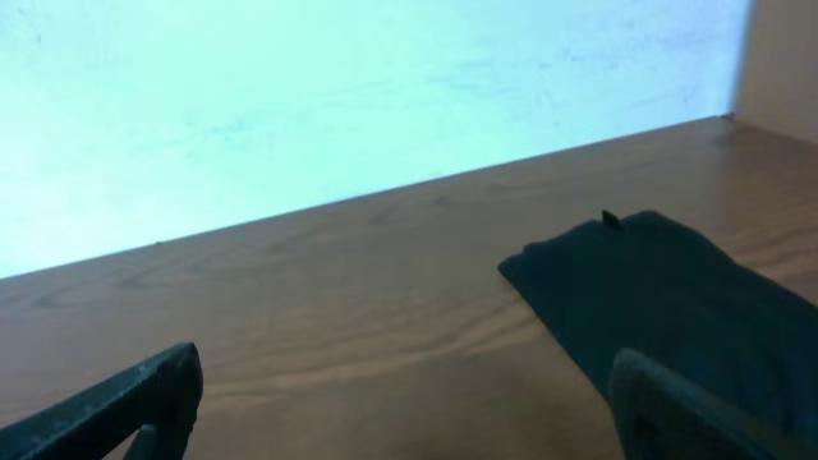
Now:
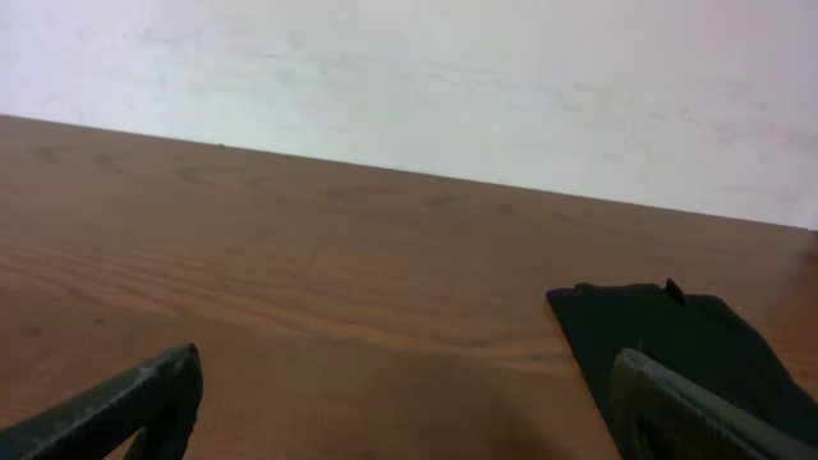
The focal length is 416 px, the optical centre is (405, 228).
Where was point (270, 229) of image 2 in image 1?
[224, 306]
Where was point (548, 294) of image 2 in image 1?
[500, 267]
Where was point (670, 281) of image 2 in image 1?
[605, 212]
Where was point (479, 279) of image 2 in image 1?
[434, 277]
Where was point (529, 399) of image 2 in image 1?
[507, 373]
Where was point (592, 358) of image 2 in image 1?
[554, 311]
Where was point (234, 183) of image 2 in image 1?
[179, 275]
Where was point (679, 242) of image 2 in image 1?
[608, 171]
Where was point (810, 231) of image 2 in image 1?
[720, 116]
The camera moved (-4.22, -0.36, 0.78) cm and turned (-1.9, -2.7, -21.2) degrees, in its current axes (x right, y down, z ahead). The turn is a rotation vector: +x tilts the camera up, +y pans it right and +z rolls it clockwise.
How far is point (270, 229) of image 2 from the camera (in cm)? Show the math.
Match in image 1: (224, 306)
Lens distortion: small
Corrected for the turn = (224, 306) rotated by (1.9, 2.7, 21.2) degrees = (234, 225)
Shift in x = 234 - 270 = -36 px
Pixels from centre = 234 - 405 = -171 px
Depth = (focal length × move right - pixels from centre × move ahead) / shift = (416 × (-4.22) - (-171) × 0.78) / (-36) = (-1755.52 - (-133.38)) / (-36) = -1622.14 / (-36) = 45.1 cm
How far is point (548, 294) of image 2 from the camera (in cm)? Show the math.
Match in image 1: (500, 267)
Lens distortion: small
Corrected for the turn = (500, 267) rotated by (1.9, 2.7, 21.2) degrees = (502, 289)
Shift in x = 502 - 548 = -46 px
Pixels from centre = 502 - 405 = 97 px
Depth = (focal length × move right - pixels from centre × move ahead) / shift = (416 × (-4.22) - 97 × 0.78) / (-46) = (-1755.52 - 75.66) / (-46) = -1831.18 / (-46) = 39.8 cm
